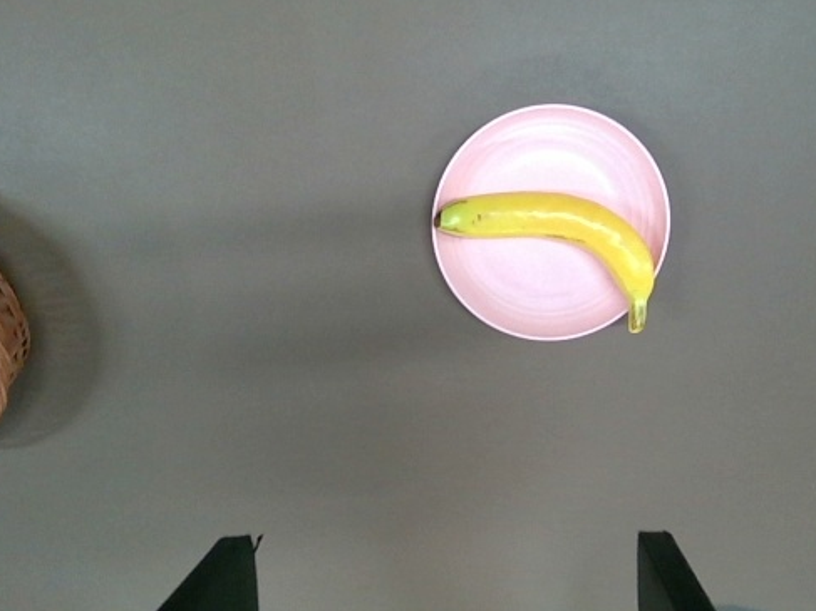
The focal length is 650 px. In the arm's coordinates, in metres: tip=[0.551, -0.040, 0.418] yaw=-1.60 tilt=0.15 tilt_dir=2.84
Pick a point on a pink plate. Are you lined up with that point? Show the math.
Pink plate: pixel (545, 282)
Going straight down, the gripper lands at: (492, 256)
Offset right in the image ≈ 0.047 m
Offset up in the image ≈ -0.023 m
Image right, in the arm's axes = (cos(yaw), sin(yaw)) = (cos(-1.60), sin(-1.60)) = (-0.029, -1.000)
Image up, in the arm's axes = (-sin(yaw), cos(yaw)) = (1.000, -0.029)
Move = offset right × image right + offset up × image up = 0.047 × (-0.029, -1.000) + (-0.023) × (1.000, -0.029) = (-0.024, -0.046) m
Goal = tip + move = (0.551, -0.040) + (-0.024, -0.046) = (0.527, -0.086) m
Distance to move = √((-0.024)² + (-0.046)²) = 0.052 m
Lined up (within 0.02 m)? 0.052 ≥ 0.02, so no
